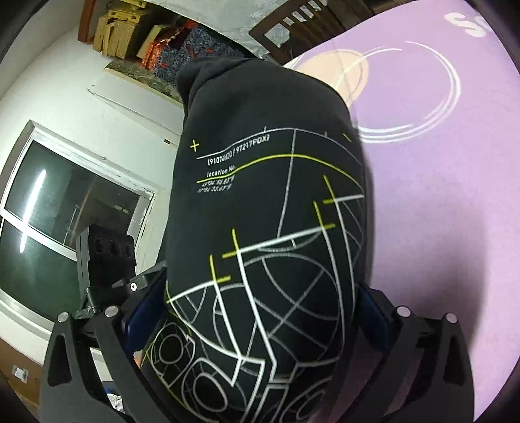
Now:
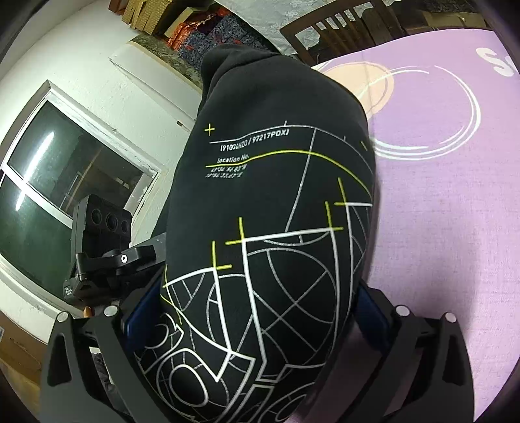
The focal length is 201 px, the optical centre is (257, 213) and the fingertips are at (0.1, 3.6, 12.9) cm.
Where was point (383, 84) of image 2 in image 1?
[358, 69]
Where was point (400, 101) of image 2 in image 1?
[378, 83]
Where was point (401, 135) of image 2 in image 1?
[384, 118]
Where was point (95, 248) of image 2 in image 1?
[102, 278]
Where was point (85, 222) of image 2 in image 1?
[89, 253]
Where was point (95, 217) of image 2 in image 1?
[98, 246]
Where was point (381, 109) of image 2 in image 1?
[360, 94]
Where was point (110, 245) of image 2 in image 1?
[117, 274]
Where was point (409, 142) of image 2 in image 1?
[393, 123]
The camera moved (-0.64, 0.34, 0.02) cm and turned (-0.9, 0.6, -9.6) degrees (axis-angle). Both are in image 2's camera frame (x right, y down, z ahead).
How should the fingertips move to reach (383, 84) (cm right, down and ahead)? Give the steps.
Match in image 1: (358, 69)
Lens distortion: too large to triangulate
Estimated depth ~ 15.8 cm
Right of the camera ~ 14.3 cm
Down from the camera ~ -14.5 cm
From the fingertips = (right, down, depth) - fingertips = (14.3, -14.5, 15.8) - (0.1, 3.6, 12.9) = (14.2, -18.1, 2.9) cm
Between the fingers? no
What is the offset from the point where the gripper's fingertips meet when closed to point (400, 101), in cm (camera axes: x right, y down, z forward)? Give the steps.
Match in image 1: (378, 83)
Lens distortion: too large to triangulate
Estimated depth ~ 13.4 cm
Right of the camera ~ 13.9 cm
Down from the camera ~ -10.8 cm
From the fingertips = (right, down, depth) - fingertips = (13.9, -10.8, 13.4) - (0.1, 3.6, 12.9) = (13.8, -14.4, 0.5) cm
Between the fingers? no
